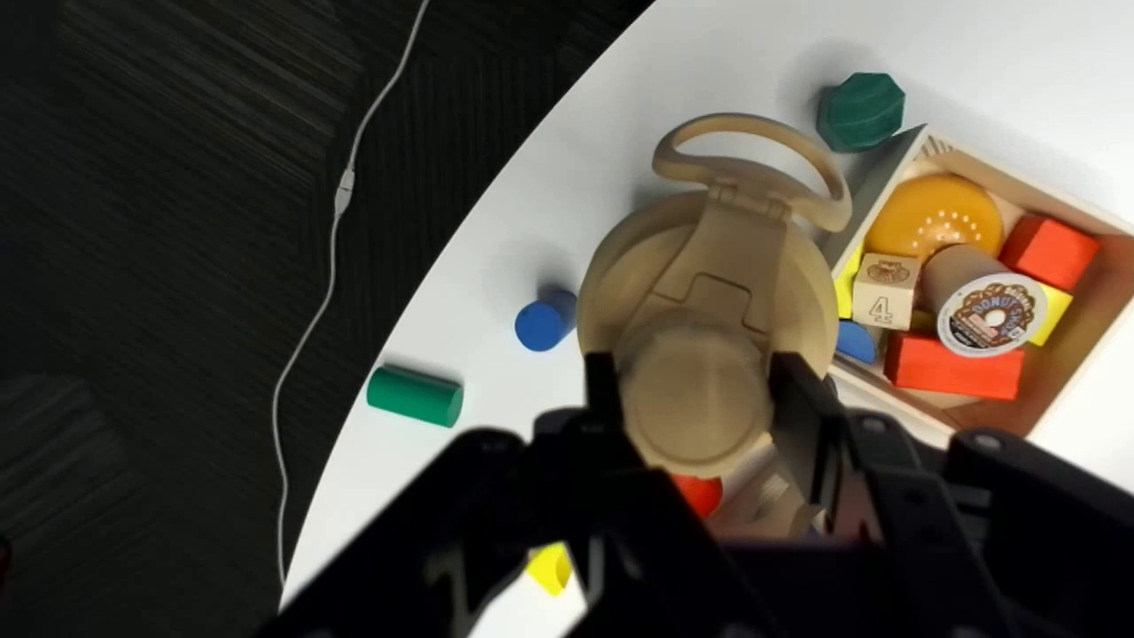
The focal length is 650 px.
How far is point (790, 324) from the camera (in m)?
0.177
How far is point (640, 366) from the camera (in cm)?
16.4
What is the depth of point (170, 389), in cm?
144.0
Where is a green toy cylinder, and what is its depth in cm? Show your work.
Location: (407, 392)
Endpoints: (369, 383), (460, 408)
Size in the image = √((460 - 369)² + (408 - 383)²) = 94 px
Real size ≈ 6.6 cm
Depth = focal length × real size / size in the image = 650 × 6.6 / 94 = 45.6 cm
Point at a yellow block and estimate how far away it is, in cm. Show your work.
Location: (1060, 299)
Endpoints: (1035, 344), (1057, 289)
Size in the image = √((1057 - 1035)² + (344 - 289)²) = 59 px
Real size ≈ 3.2 cm
Depth = focal length × real size / size in the image = 650 × 3.2 / 59 = 35.3 cm
